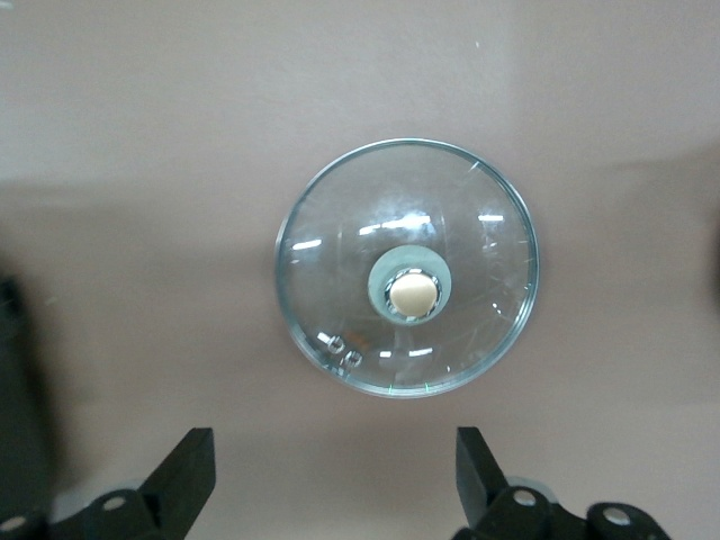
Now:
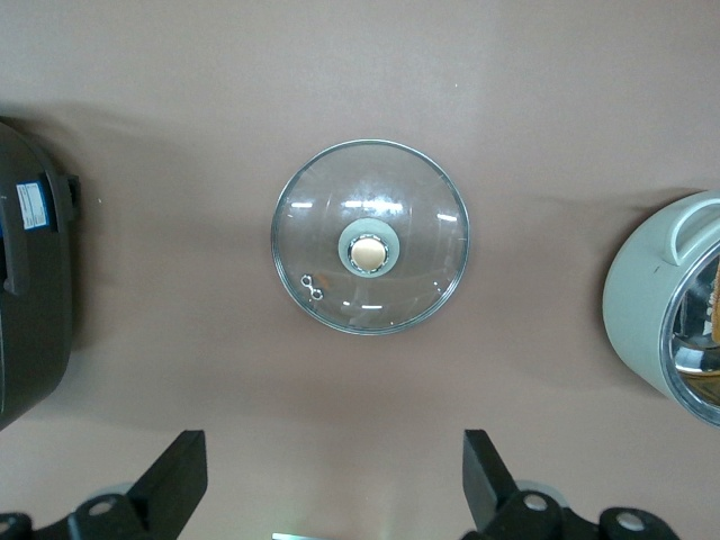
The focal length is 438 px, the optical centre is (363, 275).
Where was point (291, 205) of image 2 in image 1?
[294, 248]
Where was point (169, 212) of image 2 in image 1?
[141, 295]
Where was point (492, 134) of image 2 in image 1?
[537, 98]
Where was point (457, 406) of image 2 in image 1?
[562, 456]
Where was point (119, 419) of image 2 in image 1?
out of view
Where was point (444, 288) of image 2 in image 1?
[514, 310]
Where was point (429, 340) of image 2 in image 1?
[509, 381]
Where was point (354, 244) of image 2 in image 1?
[392, 286]
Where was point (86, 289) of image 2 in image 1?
[59, 415]
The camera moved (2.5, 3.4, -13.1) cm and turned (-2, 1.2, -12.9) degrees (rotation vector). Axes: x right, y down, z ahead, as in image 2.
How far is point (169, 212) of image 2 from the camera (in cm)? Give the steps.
Match in image 1: (141, 295)
Lens distortion: small
Without the rotation = (141, 295) rotated by (2, -1.2, 12.9) degrees = (132, 228)
Parallax in x = 132 − 169 = -37 px
Pixels from centre = 132 − 363 = -231 px
Depth = (focal length × move right − pixels from centre × move ahead) / parallax = (438 × 2.5 − (-231) × (-13.1)) / (-37) = (1095 − 3026.1) / (-37) = -1931.1 / (-37) = 52.2 cm
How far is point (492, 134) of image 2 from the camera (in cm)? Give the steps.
Match in image 1: (537, 98)
Lens distortion: small
Without the rotation = (537, 98) rotated by (2, -1.2, 12.9) degrees = (566, 125)
Parallax in x = 566 − 492 = 74 px
Pixels from centre = 566 − 363 = 203 px
Depth = (focal length × move right − pixels from centre × move ahead) / parallax = (438 × 2.5 − 203 × (-13.1)) / 74 = (1095 − (-2659.3)) / 74 = 3754.3 / 74 = 50.7 cm
